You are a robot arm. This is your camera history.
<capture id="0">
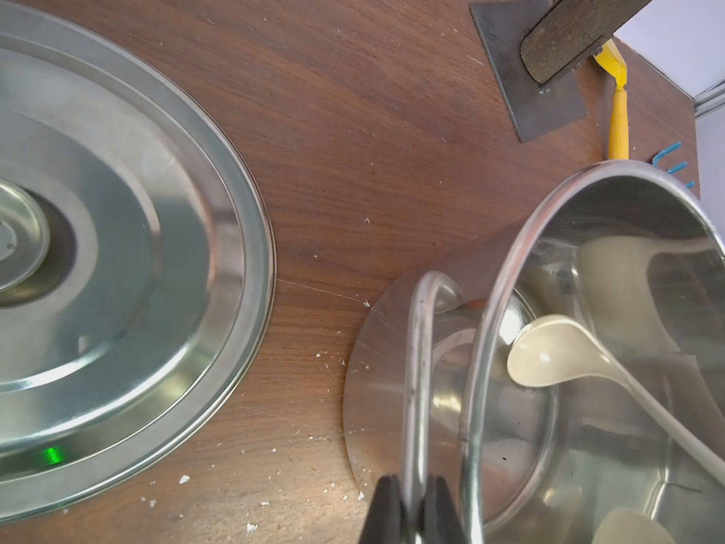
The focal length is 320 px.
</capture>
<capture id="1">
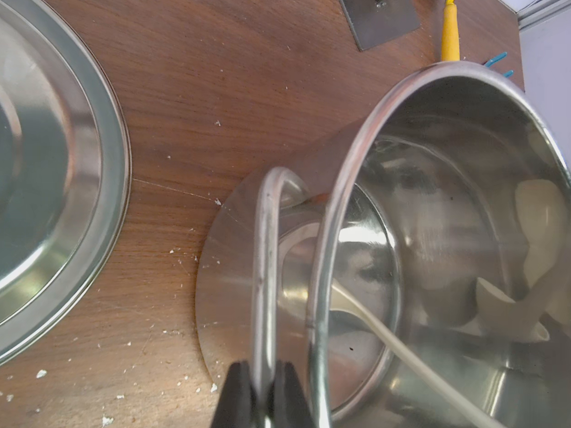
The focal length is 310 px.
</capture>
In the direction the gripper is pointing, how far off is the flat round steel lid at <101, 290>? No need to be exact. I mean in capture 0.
About 4 inches.
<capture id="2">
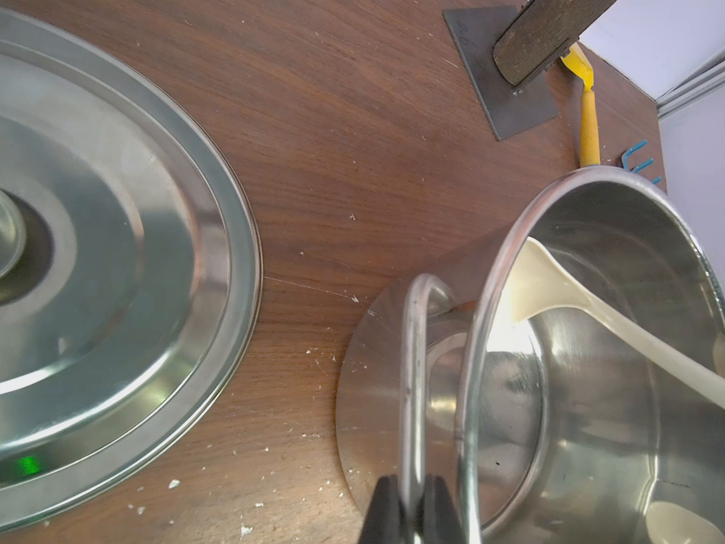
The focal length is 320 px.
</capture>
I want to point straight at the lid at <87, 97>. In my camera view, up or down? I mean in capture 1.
Up.
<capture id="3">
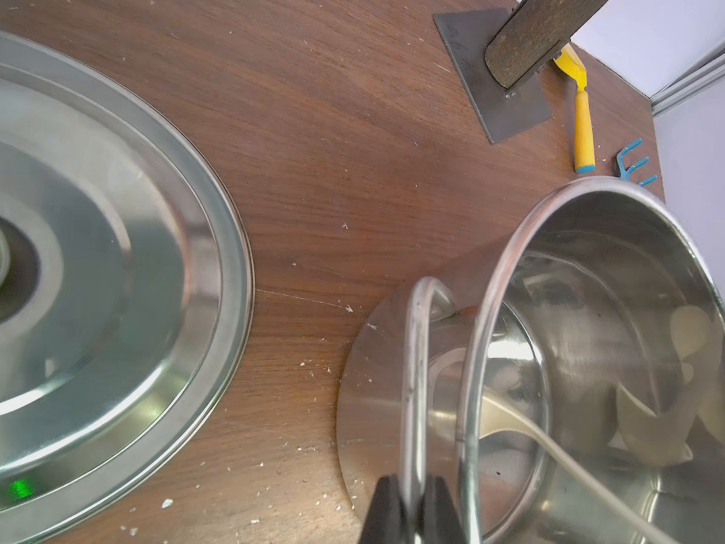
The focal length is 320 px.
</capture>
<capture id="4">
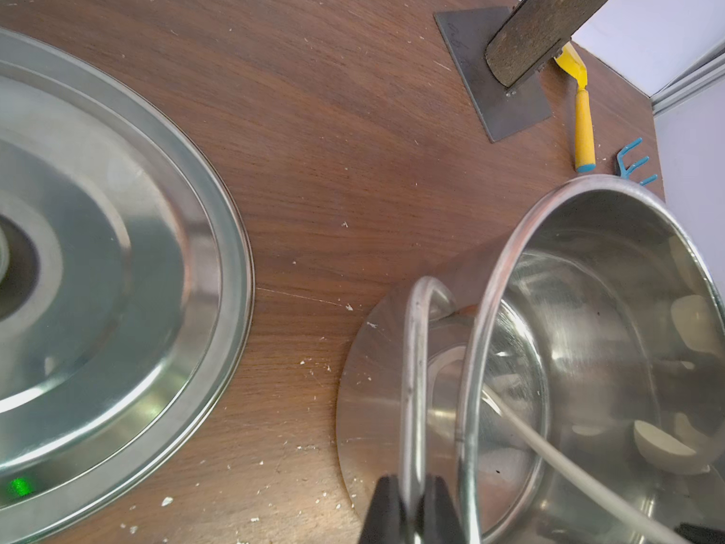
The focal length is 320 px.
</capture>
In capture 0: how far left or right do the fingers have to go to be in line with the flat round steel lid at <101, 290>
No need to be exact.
7 inches to the left.
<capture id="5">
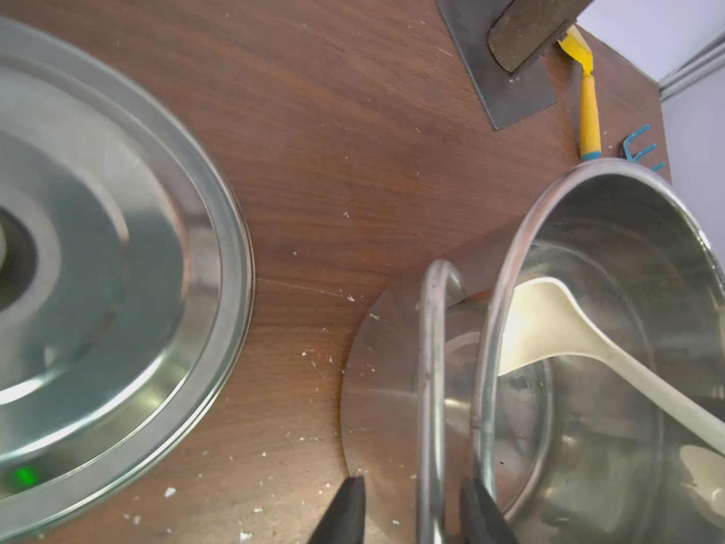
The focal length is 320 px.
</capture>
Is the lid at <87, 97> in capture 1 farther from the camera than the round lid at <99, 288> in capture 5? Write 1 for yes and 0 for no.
1
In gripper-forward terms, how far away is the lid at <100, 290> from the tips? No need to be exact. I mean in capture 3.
About 4 inches.
